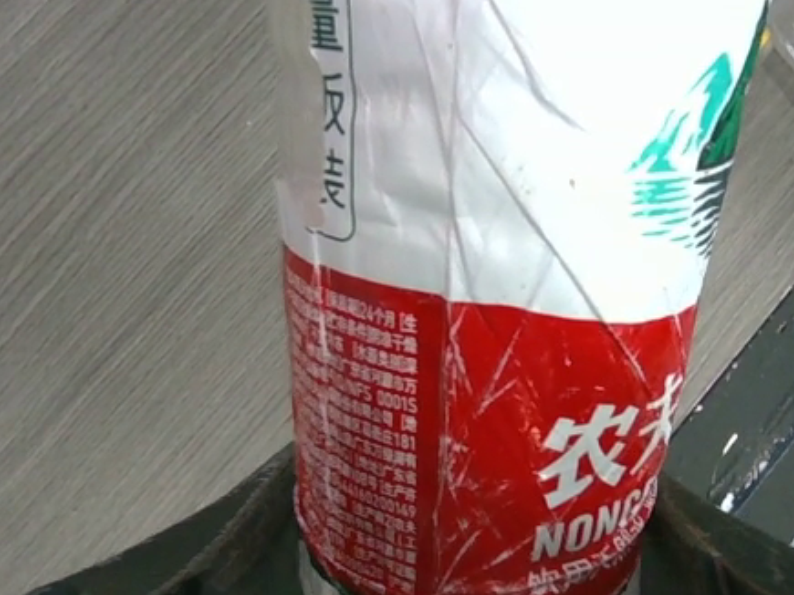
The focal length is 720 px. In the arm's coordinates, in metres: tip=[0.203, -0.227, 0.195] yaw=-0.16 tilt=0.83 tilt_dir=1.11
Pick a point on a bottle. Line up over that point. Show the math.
Bottle: pixel (511, 99)
Spot straight below the gripper: (467, 456)
Offset right in the image ≈ -0.018 m (measured in the arm's xy plane; from this camera angle, the point appears right of the landing spot)
Offset up in the image ≈ 0.052 m
Image right, in the arm's axes = (cos(yaw), sin(yaw)) = (cos(-0.16), sin(-0.16)) = (0.987, -0.159)
Image up, in the arm's axes = (-sin(yaw), cos(yaw)) = (0.159, 0.987)
Move = offset right × image right + offset up × image up = -0.018 × (0.987, -0.159) + 0.052 × (0.159, 0.987) = (-0.009, 0.054) m
New position = tip + move = (0.203, -0.227) + (-0.009, 0.054) = (0.194, -0.173) m
Distance to move = √((-0.009)² + 0.054²) = 0.055 m
Lined up already (within 0.02 m)? 0.055 ≥ 0.02, so no
